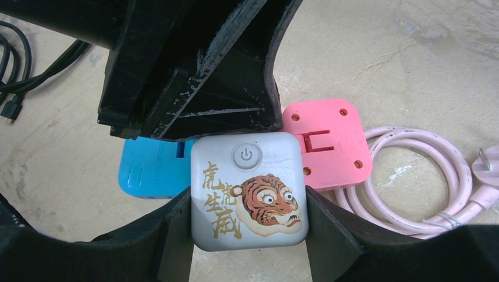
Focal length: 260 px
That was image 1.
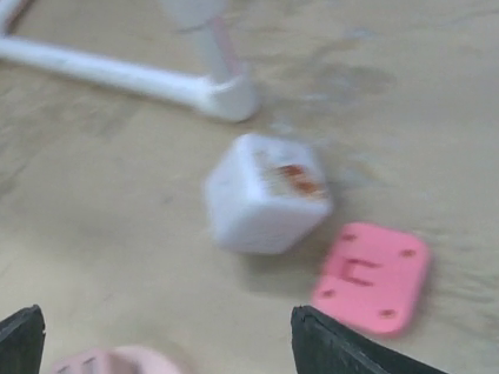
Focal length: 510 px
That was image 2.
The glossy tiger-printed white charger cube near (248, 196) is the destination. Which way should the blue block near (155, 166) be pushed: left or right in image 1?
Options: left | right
right
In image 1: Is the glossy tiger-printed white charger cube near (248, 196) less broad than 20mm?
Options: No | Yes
No
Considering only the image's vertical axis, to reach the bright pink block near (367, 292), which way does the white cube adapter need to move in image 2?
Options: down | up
down
